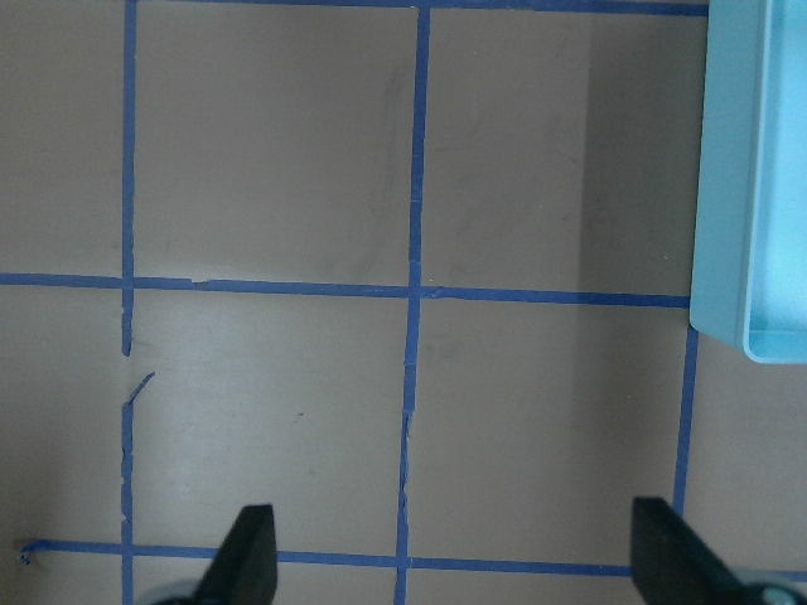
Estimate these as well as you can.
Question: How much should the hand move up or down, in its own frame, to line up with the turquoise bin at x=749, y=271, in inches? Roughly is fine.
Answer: 2 inches up.

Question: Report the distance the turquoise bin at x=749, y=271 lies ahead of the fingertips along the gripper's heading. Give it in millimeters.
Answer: 242 millimeters.

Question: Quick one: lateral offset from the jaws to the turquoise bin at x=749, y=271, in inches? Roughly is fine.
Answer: 9 inches right.

